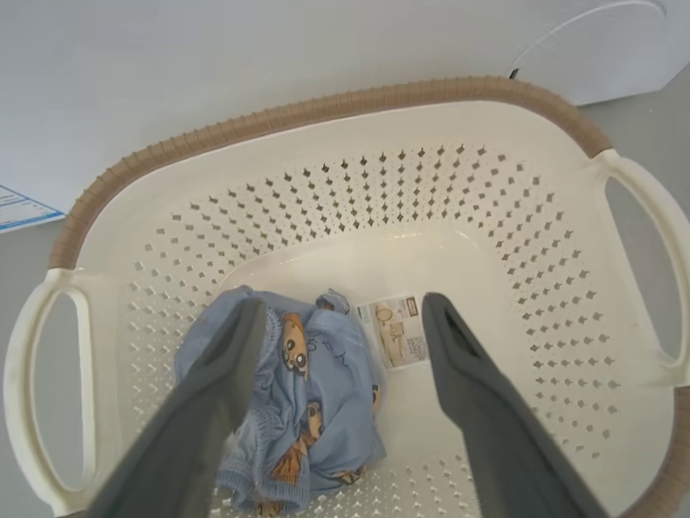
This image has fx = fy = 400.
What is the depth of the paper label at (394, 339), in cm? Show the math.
Actual size ≈ 4.9 cm
Endpoints: (386, 299), (400, 366)
Size in pixels = sqrt((400 - 386)^2 + (366 - 299)^2) = 68 px
Distance from the camera = focal length * actual size / size in pixels = 400 * 4.9 / 68 = 28.8 cm
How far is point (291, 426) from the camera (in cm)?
22.7
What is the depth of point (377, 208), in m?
0.29
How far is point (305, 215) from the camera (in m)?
0.29
